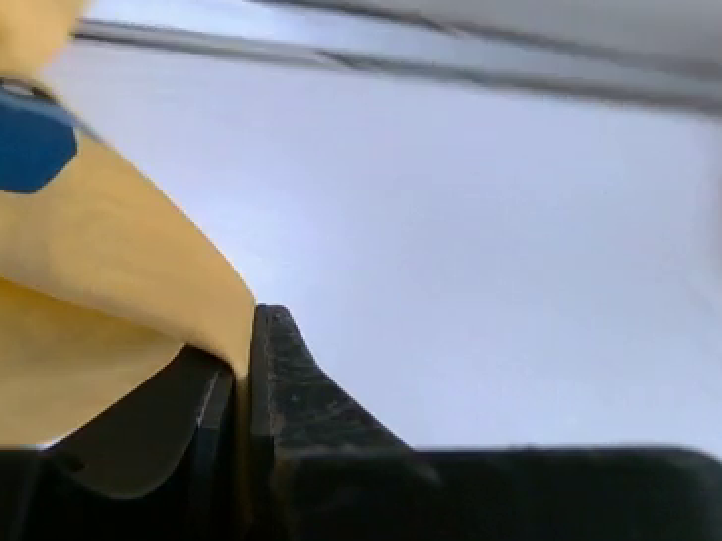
Does the surface at <371, 308> appear closer to the camera than the surface at <68, 86> in this picture? Return a boolean.

false

I'd like the distance from the camera to the surface at <423, 432>. Reply in plain English.

I'd say 35.3 cm.

Which one is closer to the lens, the surface at <92, 240> or the surface at <705, 6>, in this image? Reply in plain English.

Should be the surface at <92, 240>.

Say the depth of the surface at <356, 64>. Reply in plain English.

I'd say 35.8 cm.

